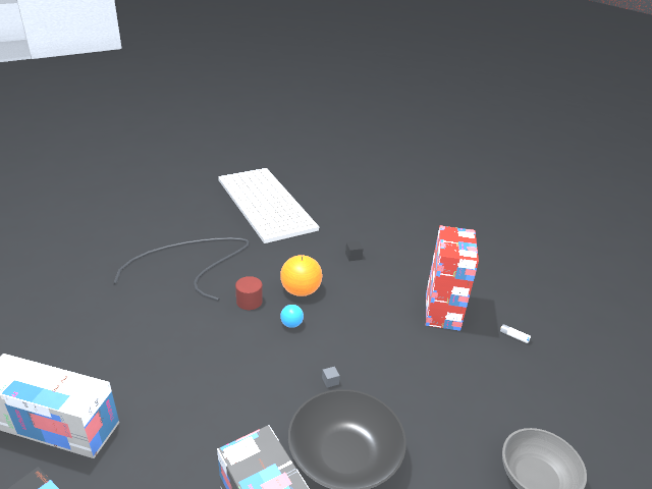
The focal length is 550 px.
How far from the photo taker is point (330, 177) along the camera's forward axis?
4.695 ft

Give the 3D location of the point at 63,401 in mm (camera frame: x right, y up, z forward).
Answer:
(-335, -201, 706)

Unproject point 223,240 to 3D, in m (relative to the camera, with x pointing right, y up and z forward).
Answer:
(-0.217, 0.008, 1.171)

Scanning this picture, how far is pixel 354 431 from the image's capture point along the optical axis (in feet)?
2.594

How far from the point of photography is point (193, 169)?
1427 millimetres

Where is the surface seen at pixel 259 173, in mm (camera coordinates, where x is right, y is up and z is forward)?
(-168, 179, 1392)

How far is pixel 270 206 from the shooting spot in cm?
126.5

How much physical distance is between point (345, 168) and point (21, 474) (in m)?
1.017

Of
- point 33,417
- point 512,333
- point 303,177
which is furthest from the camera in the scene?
point 303,177

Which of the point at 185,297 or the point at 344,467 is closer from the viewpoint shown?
the point at 344,467

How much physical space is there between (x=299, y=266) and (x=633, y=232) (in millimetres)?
822

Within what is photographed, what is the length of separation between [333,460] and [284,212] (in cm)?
62.6

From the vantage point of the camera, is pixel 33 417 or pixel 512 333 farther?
pixel 512 333

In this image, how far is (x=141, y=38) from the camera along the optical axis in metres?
2.396

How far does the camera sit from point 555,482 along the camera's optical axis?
0.742m

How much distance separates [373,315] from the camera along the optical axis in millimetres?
1003

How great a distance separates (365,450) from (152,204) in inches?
30.82

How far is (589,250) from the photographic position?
1218mm

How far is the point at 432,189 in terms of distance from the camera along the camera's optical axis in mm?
1406

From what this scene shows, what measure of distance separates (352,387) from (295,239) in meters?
0.415

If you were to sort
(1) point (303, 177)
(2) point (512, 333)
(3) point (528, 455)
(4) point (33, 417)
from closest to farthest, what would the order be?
(4) point (33, 417) < (3) point (528, 455) < (2) point (512, 333) < (1) point (303, 177)

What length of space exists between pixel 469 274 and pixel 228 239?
1.696 ft
